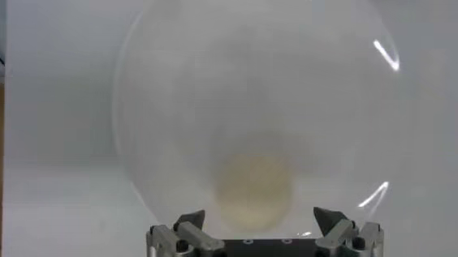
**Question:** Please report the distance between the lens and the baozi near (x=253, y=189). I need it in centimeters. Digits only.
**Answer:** 29.5

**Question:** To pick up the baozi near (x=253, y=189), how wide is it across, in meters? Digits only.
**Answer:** 0.085

